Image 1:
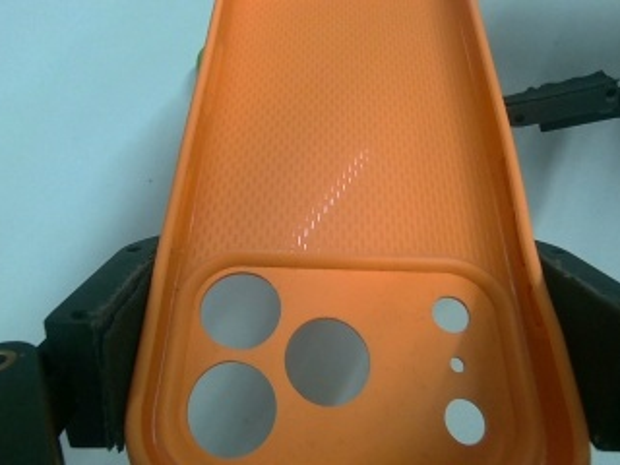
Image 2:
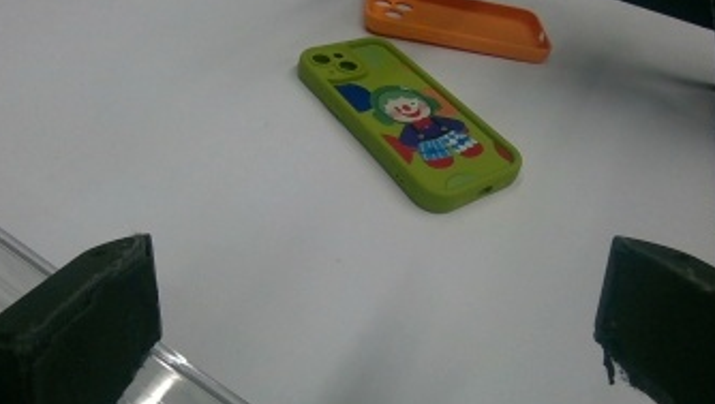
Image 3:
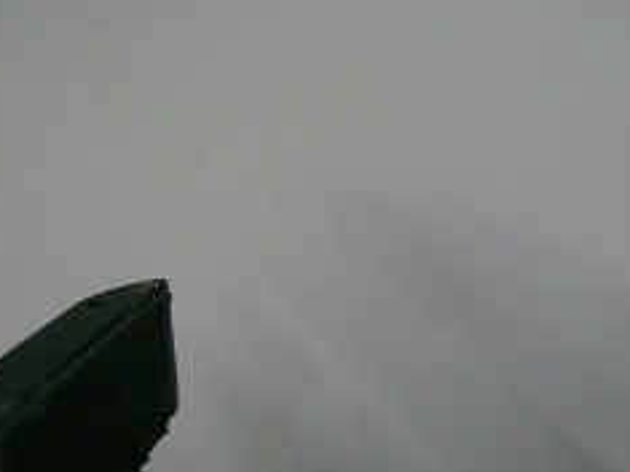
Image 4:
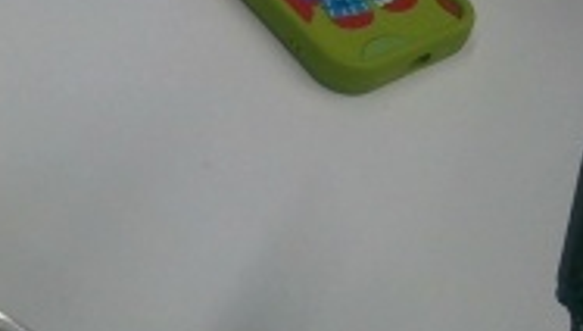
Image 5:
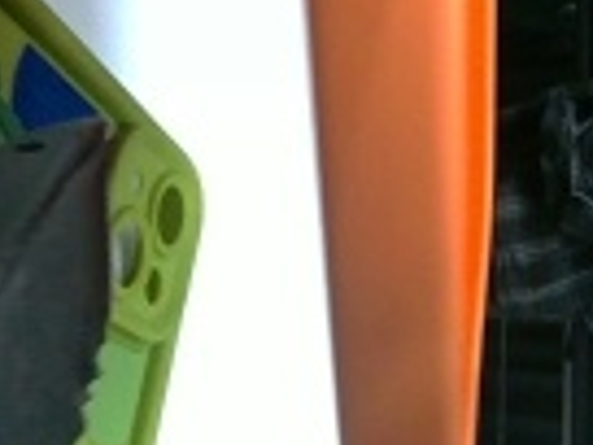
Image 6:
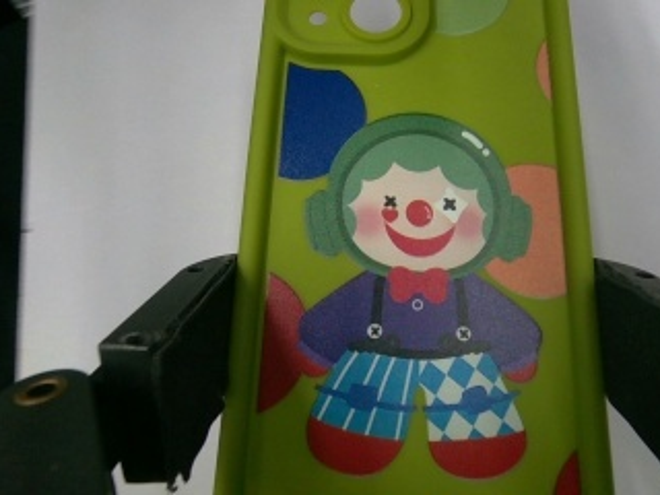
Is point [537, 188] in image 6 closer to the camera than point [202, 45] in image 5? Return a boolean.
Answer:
True
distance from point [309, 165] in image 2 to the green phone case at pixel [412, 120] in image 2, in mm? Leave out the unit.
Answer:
70
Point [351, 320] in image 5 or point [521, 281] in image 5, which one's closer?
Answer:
point [351, 320] in image 5
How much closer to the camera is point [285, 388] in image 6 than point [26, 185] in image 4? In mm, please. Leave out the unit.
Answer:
122
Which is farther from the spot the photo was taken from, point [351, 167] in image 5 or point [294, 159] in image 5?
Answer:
point [294, 159] in image 5
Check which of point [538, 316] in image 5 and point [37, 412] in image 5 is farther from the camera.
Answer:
point [538, 316] in image 5
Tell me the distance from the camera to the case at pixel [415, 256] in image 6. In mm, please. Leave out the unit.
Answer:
80
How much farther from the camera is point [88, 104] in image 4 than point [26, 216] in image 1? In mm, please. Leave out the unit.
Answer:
55
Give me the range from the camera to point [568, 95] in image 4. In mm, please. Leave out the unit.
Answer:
279
